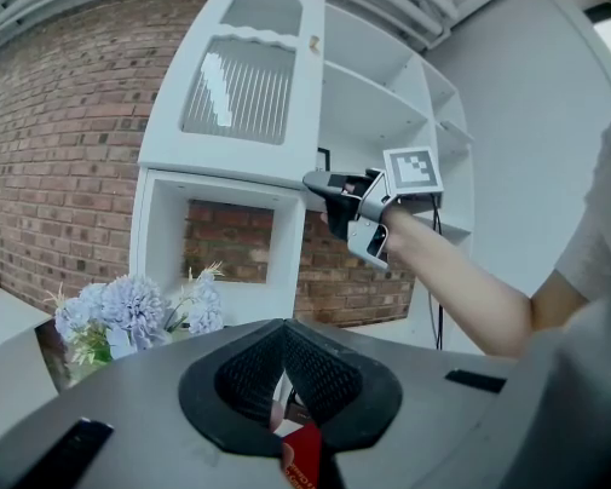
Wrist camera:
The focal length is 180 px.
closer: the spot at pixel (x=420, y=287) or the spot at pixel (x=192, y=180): spot at pixel (x=192, y=180)
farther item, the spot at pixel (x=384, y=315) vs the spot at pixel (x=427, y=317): spot at pixel (x=384, y=315)
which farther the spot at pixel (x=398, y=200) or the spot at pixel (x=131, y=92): spot at pixel (x=131, y=92)
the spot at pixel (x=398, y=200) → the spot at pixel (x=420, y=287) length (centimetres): 74.3
